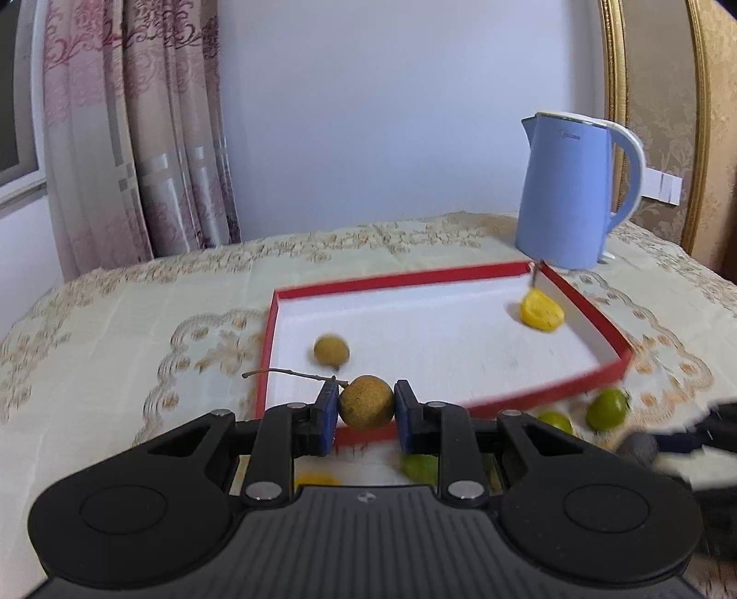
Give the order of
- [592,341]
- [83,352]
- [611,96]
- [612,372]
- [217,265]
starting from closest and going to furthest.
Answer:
[612,372] → [592,341] → [83,352] → [217,265] → [611,96]

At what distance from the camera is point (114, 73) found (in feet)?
1.72

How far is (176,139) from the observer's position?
783mm

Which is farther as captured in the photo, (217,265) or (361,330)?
(217,265)

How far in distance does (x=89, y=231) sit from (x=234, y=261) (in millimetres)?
484

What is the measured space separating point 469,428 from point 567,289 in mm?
328

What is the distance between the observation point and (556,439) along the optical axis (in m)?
0.07

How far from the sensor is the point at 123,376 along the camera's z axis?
0.962 ft

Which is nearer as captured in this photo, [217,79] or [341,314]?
[341,314]

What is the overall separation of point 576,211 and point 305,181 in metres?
0.96

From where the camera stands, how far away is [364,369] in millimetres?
298

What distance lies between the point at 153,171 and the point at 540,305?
89.3 centimetres

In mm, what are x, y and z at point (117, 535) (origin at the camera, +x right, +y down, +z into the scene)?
(-43, 40, 38)

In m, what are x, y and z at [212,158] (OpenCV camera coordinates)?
(-0.495, -0.478, 0.965)

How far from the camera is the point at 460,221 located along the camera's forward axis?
63.5 centimetres

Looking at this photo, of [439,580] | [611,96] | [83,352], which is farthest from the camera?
[611,96]

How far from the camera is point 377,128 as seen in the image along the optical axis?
102.0 cm

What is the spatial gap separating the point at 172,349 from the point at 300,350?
0.15 m

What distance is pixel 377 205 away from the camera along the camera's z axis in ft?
3.82

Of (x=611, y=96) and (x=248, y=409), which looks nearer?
(x=248, y=409)

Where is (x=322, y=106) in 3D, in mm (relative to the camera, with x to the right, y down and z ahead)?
(-145, -668, 1014)

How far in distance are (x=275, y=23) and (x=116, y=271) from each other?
986 mm

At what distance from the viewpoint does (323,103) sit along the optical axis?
1.01 metres
